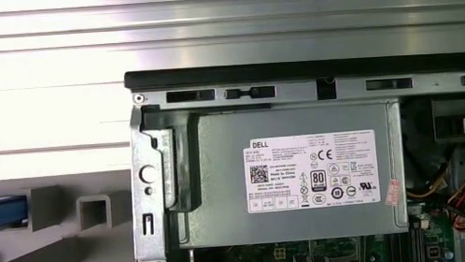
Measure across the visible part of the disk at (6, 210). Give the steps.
Physical size ≈ 2.4 cm
Opposite edges: (5, 197), (8, 226)
Size in pixels = sqrt((8 - 5)^2 + (226 - 197)^2) = 29 px
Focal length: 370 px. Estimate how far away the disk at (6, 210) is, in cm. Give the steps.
Distance from the camera = focal length * physical size / size in pixels = 370 * 2.4 / 29 = 30.6 cm
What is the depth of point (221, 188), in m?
0.213
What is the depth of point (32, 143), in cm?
36.8
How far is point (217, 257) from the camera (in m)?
0.347
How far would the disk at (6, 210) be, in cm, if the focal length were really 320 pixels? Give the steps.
Distance from the camera = focal length * physical size / size in pixels = 320 * 2.4 / 29 = 26.5 cm
